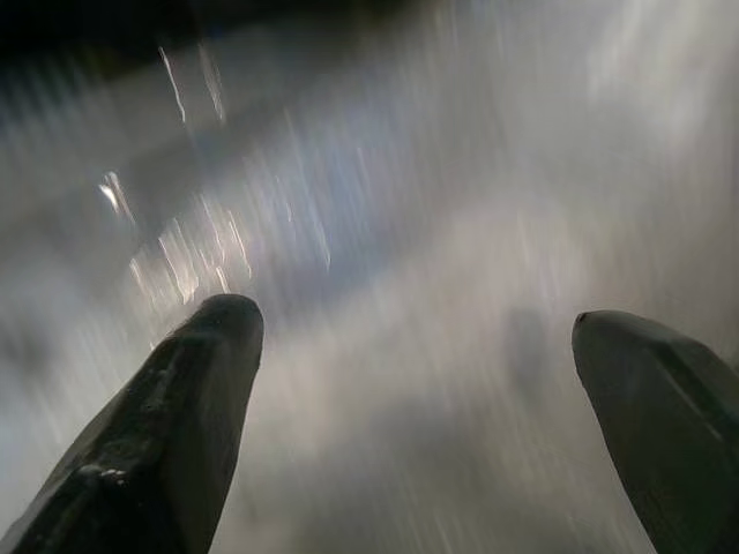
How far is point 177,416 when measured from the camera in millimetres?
61

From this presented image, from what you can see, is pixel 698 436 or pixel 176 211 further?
pixel 176 211

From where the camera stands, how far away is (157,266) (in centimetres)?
15.8

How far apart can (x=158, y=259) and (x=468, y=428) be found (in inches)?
4.96

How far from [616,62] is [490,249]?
92 mm

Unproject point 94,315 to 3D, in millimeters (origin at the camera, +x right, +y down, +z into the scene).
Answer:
(-91, 13, 152)

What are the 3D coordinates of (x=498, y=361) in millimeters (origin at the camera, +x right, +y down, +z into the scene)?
(48, 33, 180)

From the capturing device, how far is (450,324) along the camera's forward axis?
0.569ft

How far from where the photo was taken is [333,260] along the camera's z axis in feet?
0.549

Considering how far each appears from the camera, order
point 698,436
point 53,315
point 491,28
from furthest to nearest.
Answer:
point 491,28 → point 53,315 → point 698,436

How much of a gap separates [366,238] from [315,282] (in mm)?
24

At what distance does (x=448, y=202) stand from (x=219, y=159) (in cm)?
8.4

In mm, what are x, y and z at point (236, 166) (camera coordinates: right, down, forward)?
(-47, -38, 162)

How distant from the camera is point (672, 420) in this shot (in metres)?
0.068

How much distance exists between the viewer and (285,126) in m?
0.164

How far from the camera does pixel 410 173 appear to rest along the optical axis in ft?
0.575

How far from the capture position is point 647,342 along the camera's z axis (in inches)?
2.97

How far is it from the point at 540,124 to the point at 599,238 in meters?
0.055

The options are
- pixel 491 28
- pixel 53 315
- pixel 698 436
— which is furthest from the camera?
pixel 491 28

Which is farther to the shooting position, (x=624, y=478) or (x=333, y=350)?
(x=333, y=350)

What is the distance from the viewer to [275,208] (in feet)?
0.538

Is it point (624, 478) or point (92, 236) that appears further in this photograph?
point (92, 236)
